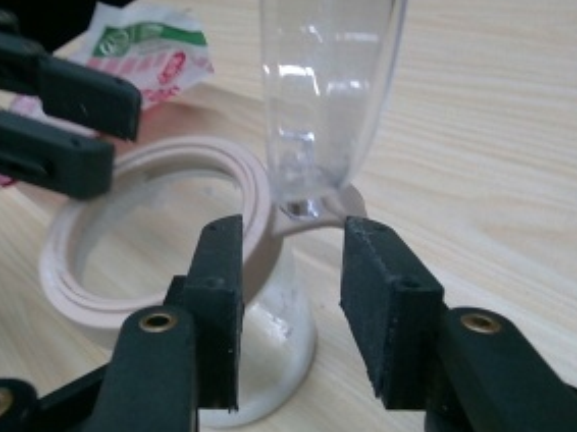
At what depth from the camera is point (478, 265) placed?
0.21 metres

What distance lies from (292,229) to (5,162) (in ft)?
0.32

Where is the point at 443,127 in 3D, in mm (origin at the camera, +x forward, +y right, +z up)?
(276, 93, 54)

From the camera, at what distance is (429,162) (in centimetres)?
25.9

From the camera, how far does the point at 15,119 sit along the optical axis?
13.6 centimetres

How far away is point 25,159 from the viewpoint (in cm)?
13.6

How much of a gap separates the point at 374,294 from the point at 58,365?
0.20 meters

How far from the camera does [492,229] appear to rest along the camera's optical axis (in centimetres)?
22.1

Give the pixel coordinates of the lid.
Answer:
(329, 72)

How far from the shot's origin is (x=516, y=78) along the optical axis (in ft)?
0.96

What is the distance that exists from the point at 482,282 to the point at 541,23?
0.749 feet

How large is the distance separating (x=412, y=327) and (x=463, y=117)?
0.23m

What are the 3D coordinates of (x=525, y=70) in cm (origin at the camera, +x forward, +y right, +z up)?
(29.7, 15.1, 9.4)

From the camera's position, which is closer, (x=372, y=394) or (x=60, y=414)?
(x=60, y=414)

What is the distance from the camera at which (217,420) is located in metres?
0.18

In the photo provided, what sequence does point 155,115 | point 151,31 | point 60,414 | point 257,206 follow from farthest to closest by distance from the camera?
point 155,115 > point 151,31 > point 257,206 > point 60,414

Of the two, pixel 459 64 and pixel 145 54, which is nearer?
pixel 145 54

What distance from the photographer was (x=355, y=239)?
0.09 meters
